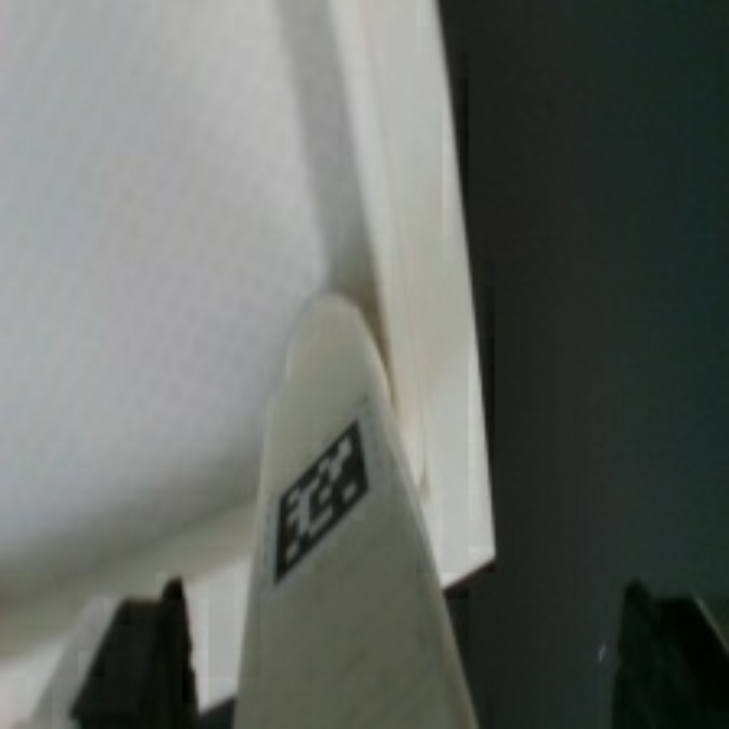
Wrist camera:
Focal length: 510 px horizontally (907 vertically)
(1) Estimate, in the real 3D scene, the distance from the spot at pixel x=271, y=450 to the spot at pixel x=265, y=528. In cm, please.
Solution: approx. 2.1 cm
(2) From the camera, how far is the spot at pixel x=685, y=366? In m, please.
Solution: approx. 0.213 m
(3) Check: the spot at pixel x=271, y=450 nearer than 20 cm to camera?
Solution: yes
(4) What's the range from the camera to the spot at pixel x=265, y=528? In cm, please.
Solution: approx. 10.6 cm
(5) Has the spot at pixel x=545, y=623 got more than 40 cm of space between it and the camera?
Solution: no
